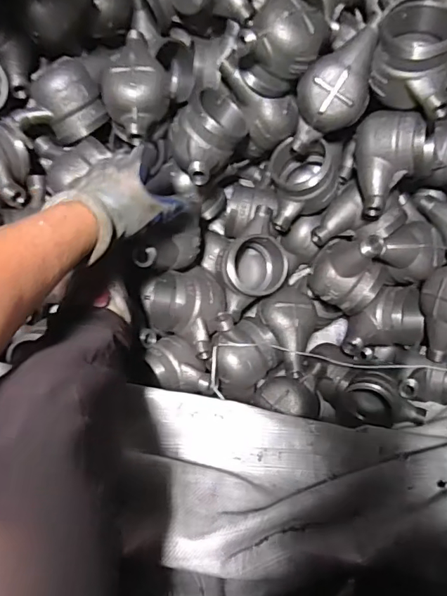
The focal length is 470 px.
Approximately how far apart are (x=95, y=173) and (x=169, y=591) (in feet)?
1.293

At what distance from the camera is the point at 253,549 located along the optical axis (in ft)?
1.303

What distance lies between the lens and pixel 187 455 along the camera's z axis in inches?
19.60

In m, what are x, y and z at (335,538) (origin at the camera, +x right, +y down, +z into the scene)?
(0.101, 0.217, 0.410)

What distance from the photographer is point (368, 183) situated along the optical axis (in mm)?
594

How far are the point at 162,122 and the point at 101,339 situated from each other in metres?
0.351

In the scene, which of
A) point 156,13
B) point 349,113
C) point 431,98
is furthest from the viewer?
point 156,13

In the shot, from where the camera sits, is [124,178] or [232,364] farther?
[232,364]

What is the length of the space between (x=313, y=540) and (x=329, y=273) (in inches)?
13.27

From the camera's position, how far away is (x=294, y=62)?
568 millimetres

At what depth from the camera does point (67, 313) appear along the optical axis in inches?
18.85

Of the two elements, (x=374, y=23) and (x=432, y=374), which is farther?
(x=432, y=374)

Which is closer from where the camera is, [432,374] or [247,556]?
[247,556]

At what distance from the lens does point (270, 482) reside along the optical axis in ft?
1.611

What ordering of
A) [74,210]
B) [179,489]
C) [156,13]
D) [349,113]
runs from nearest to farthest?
[74,210] → [179,489] → [349,113] → [156,13]

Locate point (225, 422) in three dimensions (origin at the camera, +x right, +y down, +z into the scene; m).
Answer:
(0.002, 0.140, 0.518)

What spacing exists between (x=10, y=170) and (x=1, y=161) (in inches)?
0.75

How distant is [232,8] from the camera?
0.610m

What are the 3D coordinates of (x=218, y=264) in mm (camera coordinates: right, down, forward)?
(-7, -42, 642)

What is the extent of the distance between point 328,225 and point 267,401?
0.814 feet

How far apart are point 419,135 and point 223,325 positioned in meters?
0.304

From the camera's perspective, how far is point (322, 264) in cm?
64.3

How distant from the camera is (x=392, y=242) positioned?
2.191 feet
